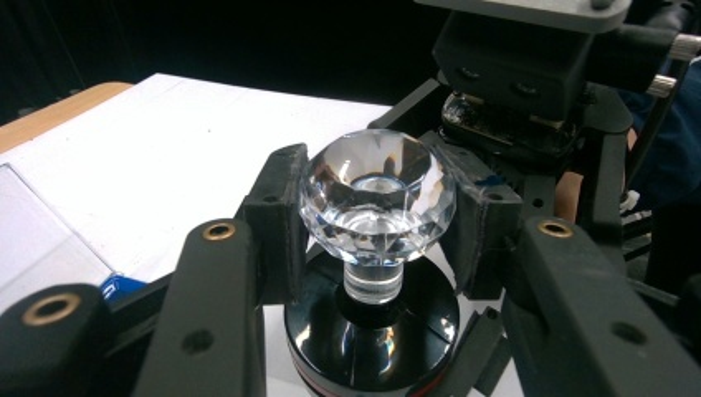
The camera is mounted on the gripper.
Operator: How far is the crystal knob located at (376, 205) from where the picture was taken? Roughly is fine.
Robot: 85 mm
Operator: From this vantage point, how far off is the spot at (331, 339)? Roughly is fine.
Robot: 110 mm
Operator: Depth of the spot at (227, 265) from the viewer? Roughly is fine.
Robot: 67 mm
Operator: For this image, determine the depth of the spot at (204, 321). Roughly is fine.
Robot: 54 mm
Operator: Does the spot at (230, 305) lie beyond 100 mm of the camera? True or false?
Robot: false
